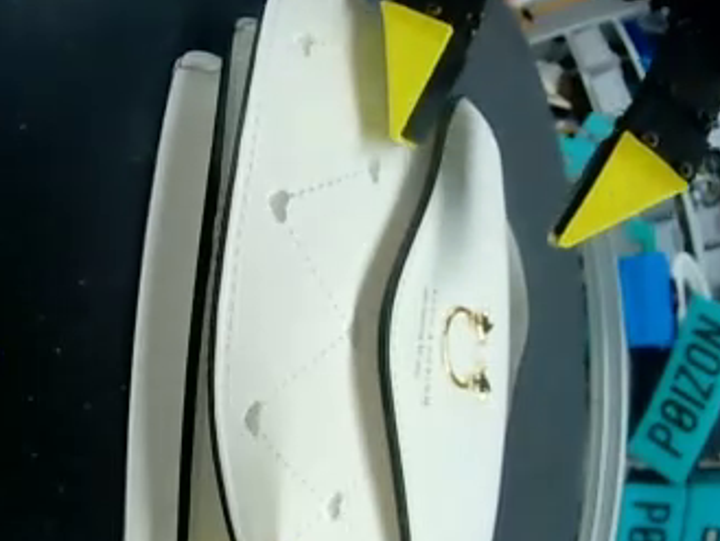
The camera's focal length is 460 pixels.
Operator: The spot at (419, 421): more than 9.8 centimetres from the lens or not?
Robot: yes
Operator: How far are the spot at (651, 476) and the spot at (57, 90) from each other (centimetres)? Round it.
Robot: Somewhere around 104 centimetres.
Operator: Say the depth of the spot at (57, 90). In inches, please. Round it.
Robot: Roughly 4 inches.
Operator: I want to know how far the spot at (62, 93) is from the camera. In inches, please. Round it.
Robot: It's 4 inches away.
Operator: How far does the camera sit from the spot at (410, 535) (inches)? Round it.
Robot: The depth is 5 inches.
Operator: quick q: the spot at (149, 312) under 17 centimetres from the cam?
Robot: yes
